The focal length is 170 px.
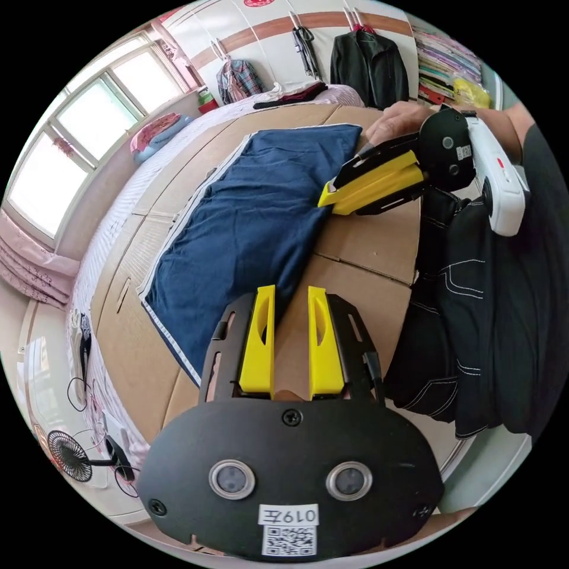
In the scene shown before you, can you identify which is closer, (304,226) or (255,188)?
(304,226)

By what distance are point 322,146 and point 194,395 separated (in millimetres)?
627

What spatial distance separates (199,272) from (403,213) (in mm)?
416

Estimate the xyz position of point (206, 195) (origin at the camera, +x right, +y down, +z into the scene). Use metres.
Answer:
(-0.218, -0.247, 0.371)

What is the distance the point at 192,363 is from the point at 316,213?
32.9 cm

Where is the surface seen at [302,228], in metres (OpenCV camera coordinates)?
(0.022, -0.097, 0.256)

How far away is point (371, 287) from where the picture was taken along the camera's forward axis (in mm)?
242

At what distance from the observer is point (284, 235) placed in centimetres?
26.3

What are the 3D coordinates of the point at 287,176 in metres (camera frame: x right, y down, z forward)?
(-0.002, -0.240, 0.308)

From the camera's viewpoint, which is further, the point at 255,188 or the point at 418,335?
the point at 255,188

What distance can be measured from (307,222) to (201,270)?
0.216 metres

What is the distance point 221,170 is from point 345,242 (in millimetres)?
426

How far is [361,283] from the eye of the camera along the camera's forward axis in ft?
0.816

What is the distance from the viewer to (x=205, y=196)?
371 mm

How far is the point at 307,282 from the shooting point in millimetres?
266

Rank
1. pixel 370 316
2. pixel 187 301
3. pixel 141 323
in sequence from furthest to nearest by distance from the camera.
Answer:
pixel 141 323, pixel 187 301, pixel 370 316

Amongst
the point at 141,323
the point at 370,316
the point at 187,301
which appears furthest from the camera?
the point at 141,323

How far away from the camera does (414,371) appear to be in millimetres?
228

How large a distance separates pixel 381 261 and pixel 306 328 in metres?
0.166

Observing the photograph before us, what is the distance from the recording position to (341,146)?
12.26 inches

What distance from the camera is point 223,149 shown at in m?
0.521

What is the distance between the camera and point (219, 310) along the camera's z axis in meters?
0.247

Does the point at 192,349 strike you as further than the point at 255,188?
No
